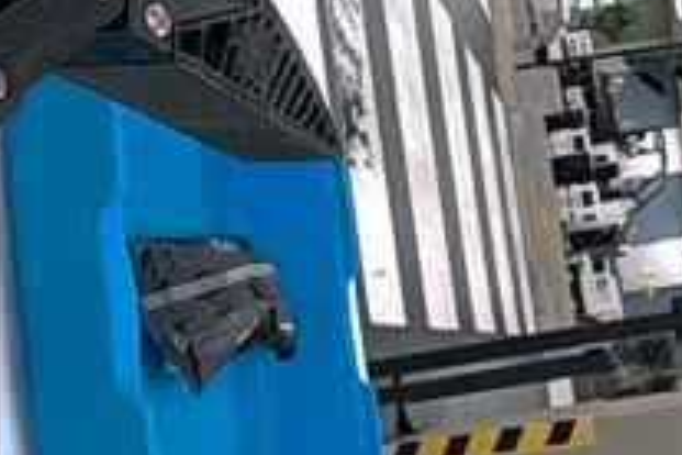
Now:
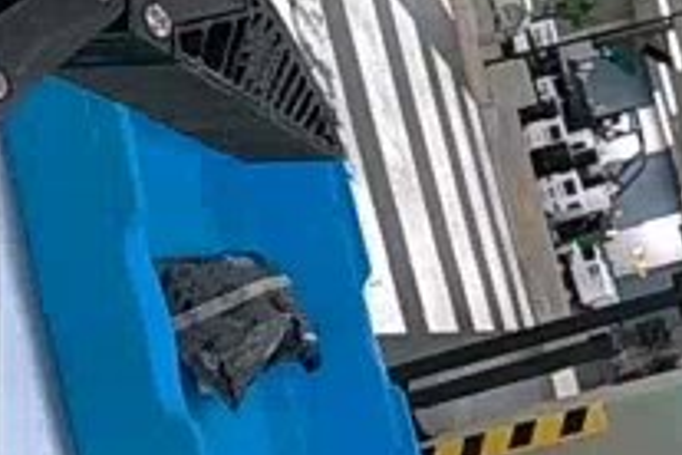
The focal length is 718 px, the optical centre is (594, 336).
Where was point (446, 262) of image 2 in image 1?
[454, 259]
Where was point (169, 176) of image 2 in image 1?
[166, 155]
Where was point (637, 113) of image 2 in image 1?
[663, 133]
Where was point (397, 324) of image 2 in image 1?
[397, 316]
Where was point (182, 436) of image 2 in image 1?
[134, 415]
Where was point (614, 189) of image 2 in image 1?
[631, 205]
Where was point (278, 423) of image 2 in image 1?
[246, 408]
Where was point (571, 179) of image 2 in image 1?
[590, 191]
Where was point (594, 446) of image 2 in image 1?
out of view
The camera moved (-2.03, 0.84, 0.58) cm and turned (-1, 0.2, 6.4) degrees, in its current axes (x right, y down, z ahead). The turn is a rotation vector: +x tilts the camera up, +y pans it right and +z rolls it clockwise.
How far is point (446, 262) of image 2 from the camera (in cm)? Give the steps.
Match in image 1: (454, 259)
Lens distortion: small
With the camera's turn undone = (454, 259) rotated by (1, -0.2, -6.4) degrees = (443, 263)
Parallax in x = 443 - 446 = -3 px, too small to triangulate
Depth ≈ 404.8 cm
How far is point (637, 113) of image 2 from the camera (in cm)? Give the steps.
Match in image 1: (663, 133)
Lens distortion: small
With the camera's turn undone = (663, 133) rotated by (1, -0.2, -6.4) degrees = (637, 113)
Parallax in x = 637 - 637 = 0 px, too small to triangulate
Depth ≈ 890.2 cm
